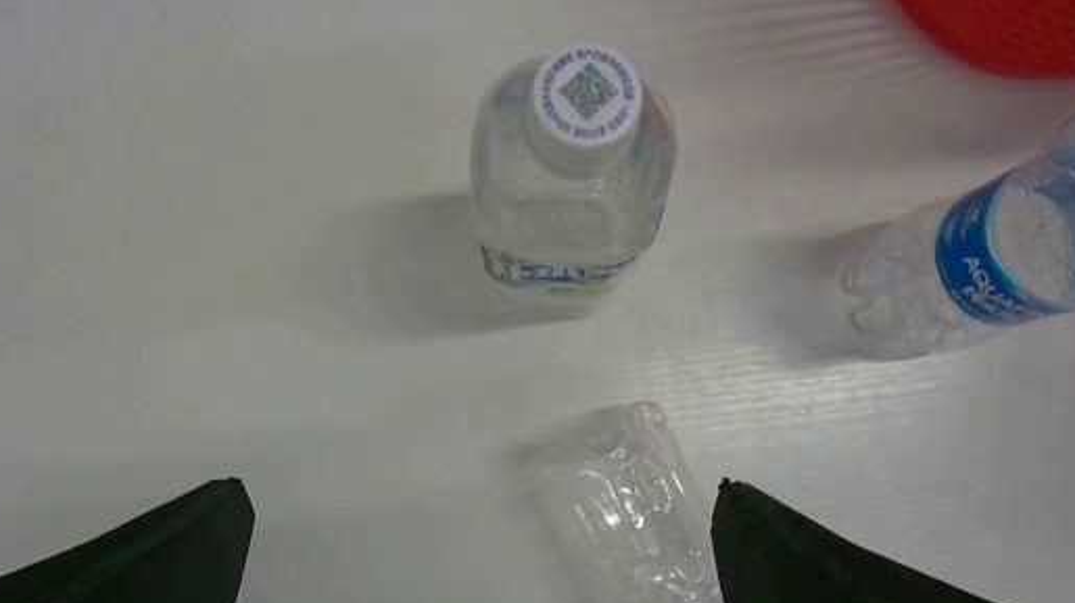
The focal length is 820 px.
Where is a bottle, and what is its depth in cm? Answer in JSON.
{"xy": [572, 136], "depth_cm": 21.1}
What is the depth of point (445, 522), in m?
0.398
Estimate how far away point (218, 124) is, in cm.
40.9
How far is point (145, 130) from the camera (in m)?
0.410
